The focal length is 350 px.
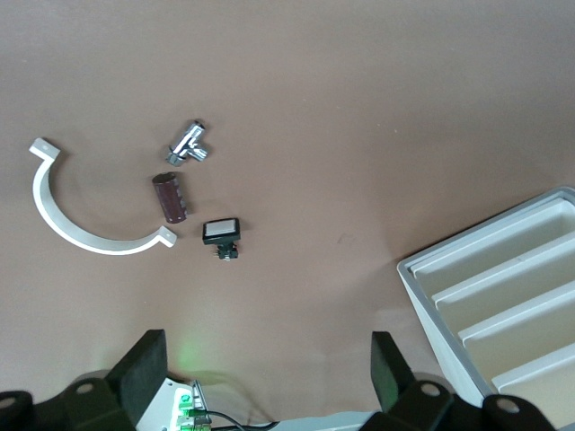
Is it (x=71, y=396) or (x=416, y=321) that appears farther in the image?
(x=416, y=321)

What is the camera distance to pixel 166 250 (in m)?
0.507

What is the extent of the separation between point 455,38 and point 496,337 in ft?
1.186

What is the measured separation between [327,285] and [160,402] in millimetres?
374

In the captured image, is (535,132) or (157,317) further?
(157,317)

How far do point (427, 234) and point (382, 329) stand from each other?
219mm

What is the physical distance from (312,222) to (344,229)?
0.173ft

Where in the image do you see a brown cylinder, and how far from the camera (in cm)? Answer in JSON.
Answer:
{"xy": [171, 197], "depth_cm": 43.5}

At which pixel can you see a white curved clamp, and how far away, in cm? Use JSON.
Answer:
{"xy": [74, 233], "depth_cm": 45.8}

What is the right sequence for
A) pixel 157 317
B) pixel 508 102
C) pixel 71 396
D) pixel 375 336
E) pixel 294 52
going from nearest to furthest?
pixel 71 396
pixel 375 336
pixel 294 52
pixel 508 102
pixel 157 317

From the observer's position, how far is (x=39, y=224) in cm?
45.9

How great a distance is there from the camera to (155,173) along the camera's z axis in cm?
44.2

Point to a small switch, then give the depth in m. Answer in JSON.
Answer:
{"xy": [222, 236], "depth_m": 0.467}

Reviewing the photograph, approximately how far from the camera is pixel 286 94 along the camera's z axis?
0.409 m

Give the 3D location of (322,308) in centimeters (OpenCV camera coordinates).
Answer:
(5.6, 15.6, 61.1)

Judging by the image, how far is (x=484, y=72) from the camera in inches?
16.65

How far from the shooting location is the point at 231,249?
1.631 feet

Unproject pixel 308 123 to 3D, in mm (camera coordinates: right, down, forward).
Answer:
(23, -119, 431)

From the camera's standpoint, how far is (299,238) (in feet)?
1.719

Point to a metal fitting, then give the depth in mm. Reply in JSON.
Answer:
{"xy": [191, 143], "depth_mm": 407}

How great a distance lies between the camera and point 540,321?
42.2 centimetres
